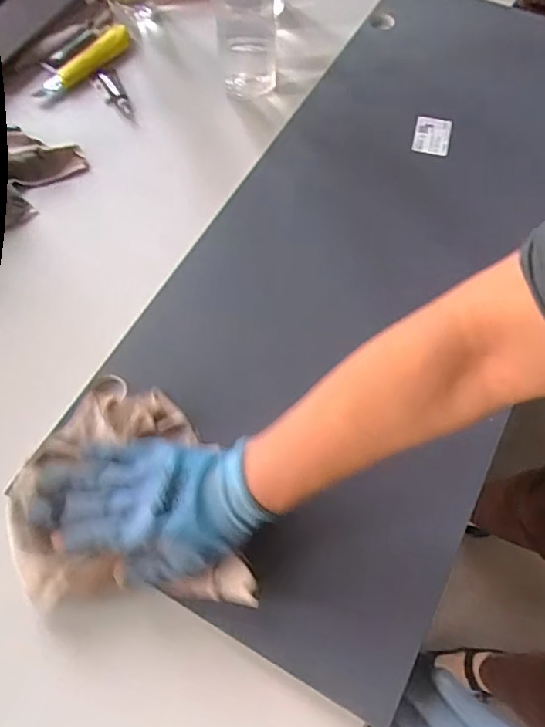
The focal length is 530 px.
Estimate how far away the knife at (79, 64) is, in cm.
72.2
